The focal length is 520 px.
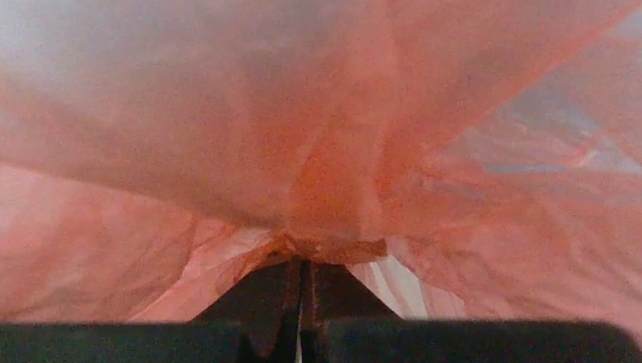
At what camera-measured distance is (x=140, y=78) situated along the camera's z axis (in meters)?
0.136

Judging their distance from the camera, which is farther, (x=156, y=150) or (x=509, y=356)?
(x=156, y=150)

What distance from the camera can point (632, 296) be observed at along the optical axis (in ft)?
0.562

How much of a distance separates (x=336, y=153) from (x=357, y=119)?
0.44 inches

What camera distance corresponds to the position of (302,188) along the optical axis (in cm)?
14.8

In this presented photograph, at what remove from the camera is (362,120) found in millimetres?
143

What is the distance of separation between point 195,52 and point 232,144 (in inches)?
1.08

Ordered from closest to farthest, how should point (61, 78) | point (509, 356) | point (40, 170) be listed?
point (509, 356) < point (61, 78) < point (40, 170)

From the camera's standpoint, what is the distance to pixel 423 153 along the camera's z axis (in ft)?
0.490

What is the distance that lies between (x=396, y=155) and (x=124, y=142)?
0.250 feet

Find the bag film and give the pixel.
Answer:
(326, 202)

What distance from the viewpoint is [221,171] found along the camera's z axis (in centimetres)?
14.9

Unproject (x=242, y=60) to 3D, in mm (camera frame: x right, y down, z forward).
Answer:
(-21, -32, 136)

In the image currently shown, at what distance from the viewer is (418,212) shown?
152mm

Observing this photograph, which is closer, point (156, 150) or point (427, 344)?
point (427, 344)

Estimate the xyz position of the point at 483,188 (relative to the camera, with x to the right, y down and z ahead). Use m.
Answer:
(0.046, 0.002, 0.149)

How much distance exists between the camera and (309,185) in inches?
5.80

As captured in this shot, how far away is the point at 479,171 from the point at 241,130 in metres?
0.068
